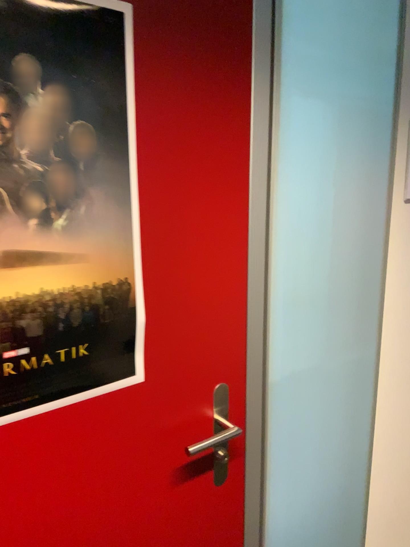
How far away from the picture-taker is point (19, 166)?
628 millimetres

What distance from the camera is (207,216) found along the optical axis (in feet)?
2.84

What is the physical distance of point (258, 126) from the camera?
0.91 meters

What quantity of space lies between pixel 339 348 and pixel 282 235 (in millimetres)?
409

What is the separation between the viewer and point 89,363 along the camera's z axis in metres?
0.75

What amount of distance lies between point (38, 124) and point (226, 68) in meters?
0.38

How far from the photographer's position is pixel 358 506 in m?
1.42

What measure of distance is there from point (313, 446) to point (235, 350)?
0.45 metres

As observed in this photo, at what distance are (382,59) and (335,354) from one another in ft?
2.55

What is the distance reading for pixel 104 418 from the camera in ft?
2.60

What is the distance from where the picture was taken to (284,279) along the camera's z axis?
104 cm

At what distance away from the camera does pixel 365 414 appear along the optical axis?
53.4 inches

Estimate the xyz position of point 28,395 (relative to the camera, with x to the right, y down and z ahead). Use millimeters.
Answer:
(-267, 193, 689)

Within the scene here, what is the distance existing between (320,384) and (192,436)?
0.42 m

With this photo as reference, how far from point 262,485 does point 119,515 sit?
40 centimetres

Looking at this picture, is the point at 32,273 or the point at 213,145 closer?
the point at 32,273

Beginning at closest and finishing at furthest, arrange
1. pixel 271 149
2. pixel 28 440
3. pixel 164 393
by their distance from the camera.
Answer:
pixel 28 440
pixel 164 393
pixel 271 149

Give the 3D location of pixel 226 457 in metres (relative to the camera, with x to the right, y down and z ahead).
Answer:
(0.05, 0.41, 1.00)

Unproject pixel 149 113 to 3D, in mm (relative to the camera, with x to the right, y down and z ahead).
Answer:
(-91, -256, 756)

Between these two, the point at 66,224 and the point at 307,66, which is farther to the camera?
the point at 307,66

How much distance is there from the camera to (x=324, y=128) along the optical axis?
1050mm

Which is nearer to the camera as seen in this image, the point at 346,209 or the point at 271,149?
the point at 271,149

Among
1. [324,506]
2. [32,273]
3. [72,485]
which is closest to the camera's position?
[32,273]
